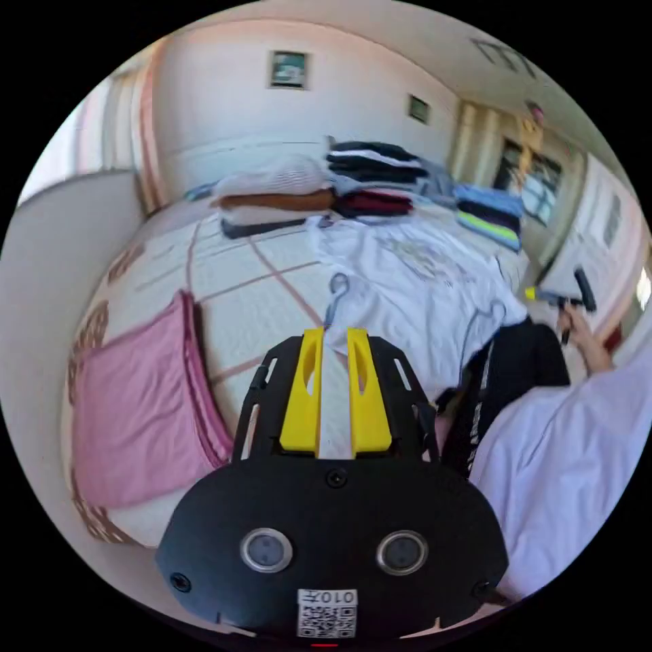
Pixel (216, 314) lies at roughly 37.9 centimetres from the camera.
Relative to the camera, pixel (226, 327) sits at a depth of 35.5 centimetres.
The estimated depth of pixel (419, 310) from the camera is 40.5 centimetres.
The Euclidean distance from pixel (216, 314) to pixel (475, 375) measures 69.2 centimetres.
